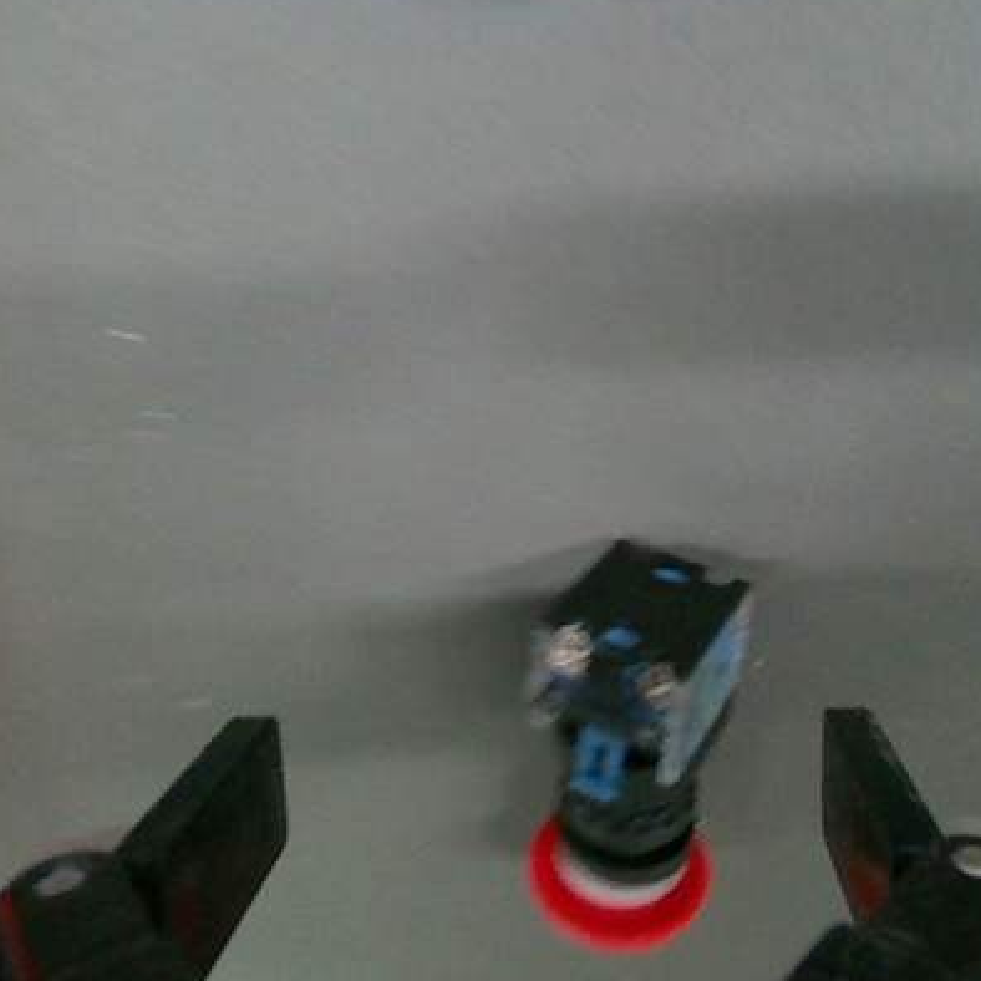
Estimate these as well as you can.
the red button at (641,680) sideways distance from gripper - 1.4 cm to the right
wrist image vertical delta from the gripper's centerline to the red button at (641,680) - 1.6 cm up
